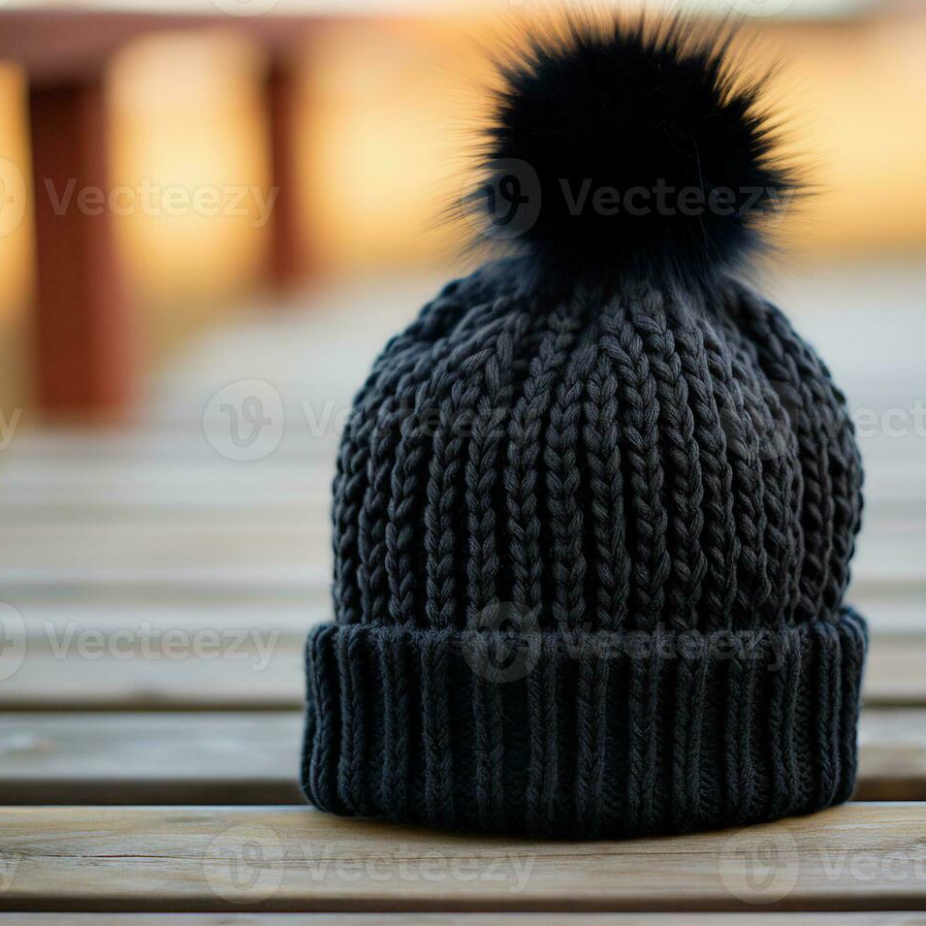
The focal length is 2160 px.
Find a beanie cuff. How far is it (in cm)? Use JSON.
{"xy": [580, 728], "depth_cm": 91.2}
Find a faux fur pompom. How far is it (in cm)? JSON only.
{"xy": [628, 154], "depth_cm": 92.3}
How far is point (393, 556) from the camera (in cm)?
92.8
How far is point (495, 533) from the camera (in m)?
0.91
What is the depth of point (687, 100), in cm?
93.4
